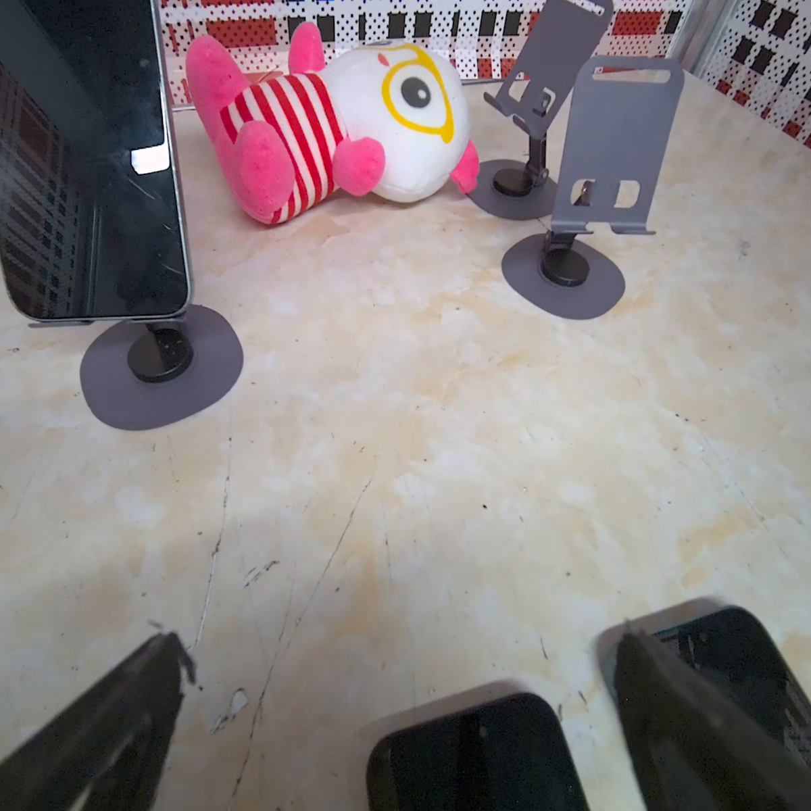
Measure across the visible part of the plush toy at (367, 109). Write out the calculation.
Real size ≈ 17.5 cm
Opposite edges: (209, 135), (462, 94)
Size in pixels = √((462 − 209)² + (135 − 94)²) = 256 px
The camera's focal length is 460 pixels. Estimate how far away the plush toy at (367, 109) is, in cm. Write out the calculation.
Distance = focal length × real size ÷ size in pixels = 460 × 17.5 ÷ 256 = 31.4 cm
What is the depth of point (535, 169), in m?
0.379
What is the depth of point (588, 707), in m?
0.178
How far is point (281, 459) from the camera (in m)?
0.228
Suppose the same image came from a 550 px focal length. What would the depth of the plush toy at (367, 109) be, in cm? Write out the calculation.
Distance = focal length × real size ÷ size in pixels = 550 × 17.5 ÷ 256 = 37.6 cm
